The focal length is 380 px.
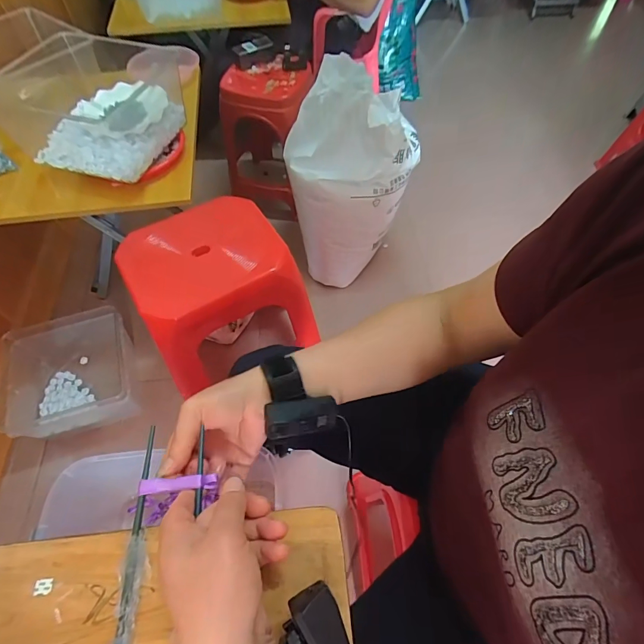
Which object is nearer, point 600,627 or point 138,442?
point 600,627

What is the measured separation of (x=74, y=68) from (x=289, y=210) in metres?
0.746

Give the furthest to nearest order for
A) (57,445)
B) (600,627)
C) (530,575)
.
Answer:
1. (57,445)
2. (530,575)
3. (600,627)

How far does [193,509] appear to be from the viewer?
29.8 centimetres

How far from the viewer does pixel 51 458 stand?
44.56 inches

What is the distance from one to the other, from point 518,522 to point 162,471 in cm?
28.5

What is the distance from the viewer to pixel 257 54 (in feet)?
4.357

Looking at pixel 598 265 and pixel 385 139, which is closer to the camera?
pixel 598 265

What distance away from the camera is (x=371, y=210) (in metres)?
1.157

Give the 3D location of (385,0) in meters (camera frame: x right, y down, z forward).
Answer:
(0.231, -1.149, 1.458)

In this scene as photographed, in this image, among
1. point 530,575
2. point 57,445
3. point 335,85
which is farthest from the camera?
point 57,445

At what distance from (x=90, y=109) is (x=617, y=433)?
1.172 meters

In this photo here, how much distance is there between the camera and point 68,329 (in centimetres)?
116.4

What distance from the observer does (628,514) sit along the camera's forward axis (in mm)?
185

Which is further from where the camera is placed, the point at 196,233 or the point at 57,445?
the point at 57,445

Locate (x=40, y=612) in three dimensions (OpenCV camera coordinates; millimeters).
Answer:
(-208, 216, 279)

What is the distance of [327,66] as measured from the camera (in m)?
0.974

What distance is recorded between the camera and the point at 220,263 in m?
0.815

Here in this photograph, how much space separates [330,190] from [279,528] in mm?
967

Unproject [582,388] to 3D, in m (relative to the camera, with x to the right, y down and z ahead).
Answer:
(0.150, 0.039, 0.214)

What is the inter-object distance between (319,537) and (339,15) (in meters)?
1.722

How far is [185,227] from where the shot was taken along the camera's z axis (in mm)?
811

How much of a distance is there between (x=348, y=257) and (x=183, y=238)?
607mm
